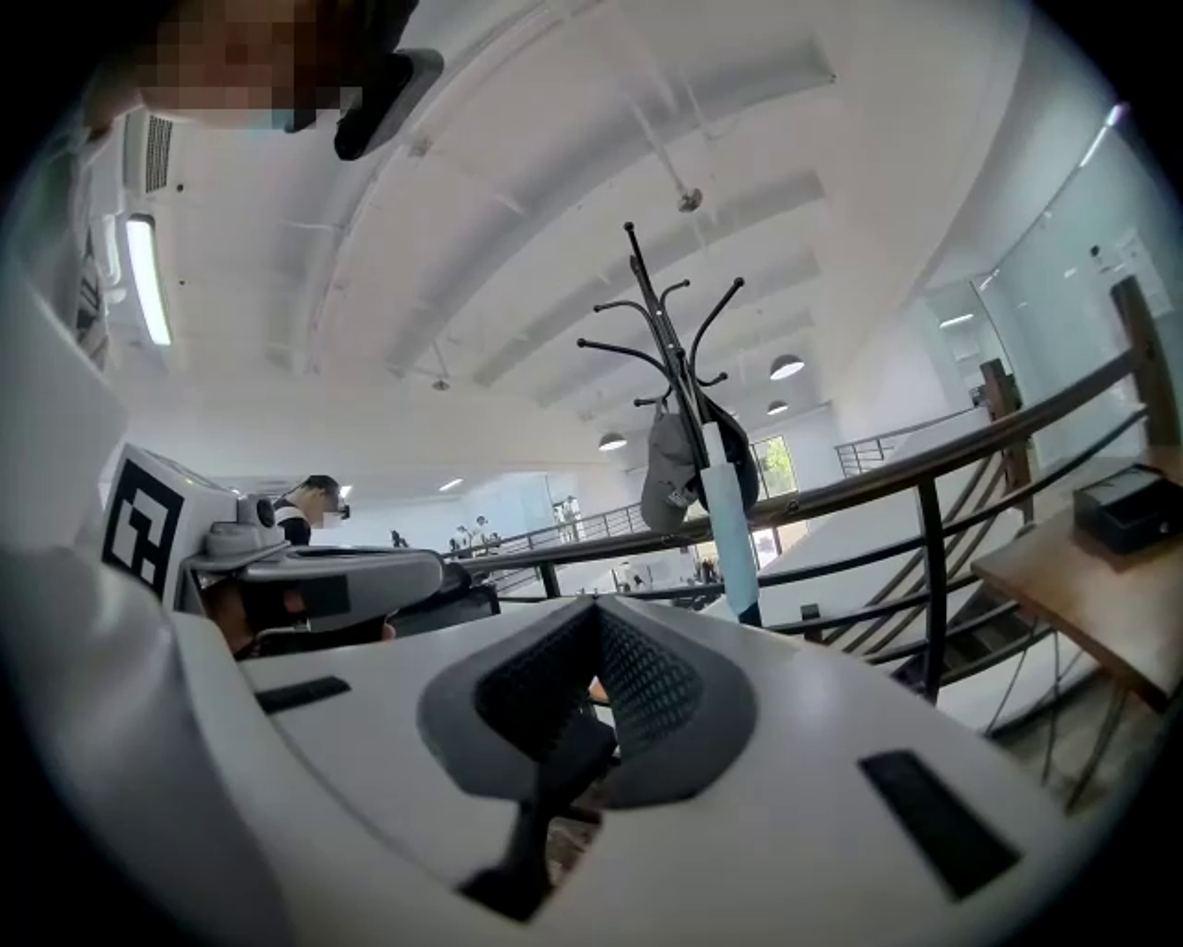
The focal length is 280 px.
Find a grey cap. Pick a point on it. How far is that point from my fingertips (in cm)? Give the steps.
Where the fingertips would meet: at (578, 598), depth ≈ 10.7 cm
Grey cap: at (668, 494), depth ≈ 58.4 cm
Forward = object depth − fingertip depth = 58.4 − 10.7 = 47.7 cm
Right of the fingertips ≈ 16.1 cm
Down from the fingertips ≈ 0.6 cm
Straight-line distance = √(forward² + right² + down²) = √(47.7² + 16.1² + 0.6²) = 50.3 cm
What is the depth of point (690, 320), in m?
3.87
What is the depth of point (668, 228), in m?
2.44
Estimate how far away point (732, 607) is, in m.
0.46
